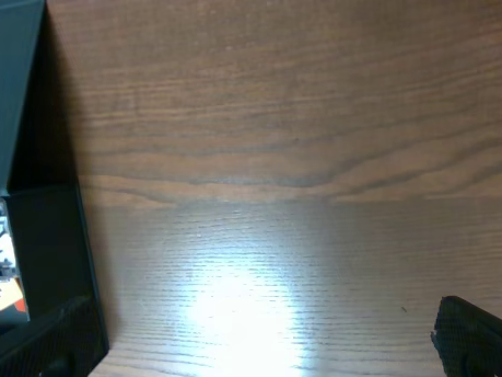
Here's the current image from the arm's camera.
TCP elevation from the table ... 8.7 in
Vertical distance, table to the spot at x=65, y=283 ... 1.5 in
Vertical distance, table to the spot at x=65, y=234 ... 1.1 in
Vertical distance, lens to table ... 12.1 in
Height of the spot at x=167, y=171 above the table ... 0.0 in
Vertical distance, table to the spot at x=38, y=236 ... 2.3 in
